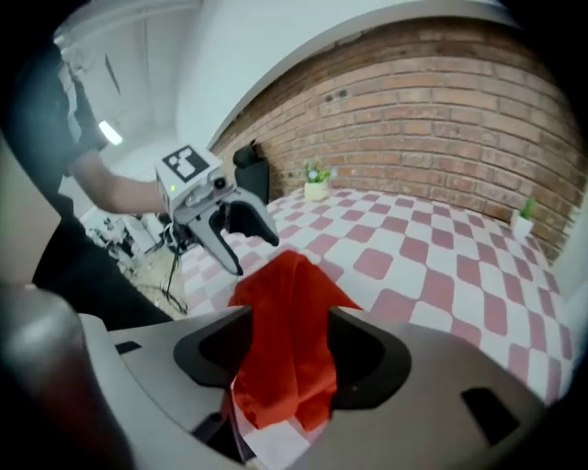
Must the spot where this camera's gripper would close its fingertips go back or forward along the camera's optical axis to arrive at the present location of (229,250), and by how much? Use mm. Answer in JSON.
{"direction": "forward", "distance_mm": 60}

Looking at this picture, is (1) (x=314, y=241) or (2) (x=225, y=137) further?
(2) (x=225, y=137)

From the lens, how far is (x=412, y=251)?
0.846 ft

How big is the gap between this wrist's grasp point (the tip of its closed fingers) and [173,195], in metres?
0.171

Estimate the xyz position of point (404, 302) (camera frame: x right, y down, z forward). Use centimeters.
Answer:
(19.3, 10.7, 18.4)

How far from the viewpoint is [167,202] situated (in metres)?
0.143

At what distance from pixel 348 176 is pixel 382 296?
609 millimetres

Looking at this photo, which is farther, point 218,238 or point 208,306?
point 208,306

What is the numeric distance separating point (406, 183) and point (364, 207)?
0.757 feet

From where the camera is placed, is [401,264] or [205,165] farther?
[401,264]

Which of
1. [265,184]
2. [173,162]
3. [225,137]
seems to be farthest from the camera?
[225,137]

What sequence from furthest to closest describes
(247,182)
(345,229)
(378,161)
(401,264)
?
(247,182) → (378,161) → (345,229) → (401,264)

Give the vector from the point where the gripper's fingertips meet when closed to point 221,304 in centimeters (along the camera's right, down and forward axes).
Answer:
(-14.8, 9.3, 17.0)

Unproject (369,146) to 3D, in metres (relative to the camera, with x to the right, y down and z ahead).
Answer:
(0.336, -0.398, 0.478)

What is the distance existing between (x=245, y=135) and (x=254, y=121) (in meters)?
0.193

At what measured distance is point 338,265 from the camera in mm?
293

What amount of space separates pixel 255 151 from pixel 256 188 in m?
0.316

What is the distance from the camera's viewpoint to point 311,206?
594 millimetres

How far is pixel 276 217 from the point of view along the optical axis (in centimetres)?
59.1

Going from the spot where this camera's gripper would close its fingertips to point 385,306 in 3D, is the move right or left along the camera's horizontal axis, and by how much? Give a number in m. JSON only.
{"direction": "right", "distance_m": 0.165}

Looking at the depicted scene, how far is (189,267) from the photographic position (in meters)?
0.431

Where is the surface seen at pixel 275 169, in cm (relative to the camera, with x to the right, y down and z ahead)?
(-12.2, -54.5, 99.9)

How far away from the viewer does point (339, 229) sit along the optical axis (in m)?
0.404

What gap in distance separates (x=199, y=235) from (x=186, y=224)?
0.025 meters

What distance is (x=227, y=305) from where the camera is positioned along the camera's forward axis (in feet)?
0.892

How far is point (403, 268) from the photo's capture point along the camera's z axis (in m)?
0.235

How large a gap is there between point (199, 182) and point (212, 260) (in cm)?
34.4
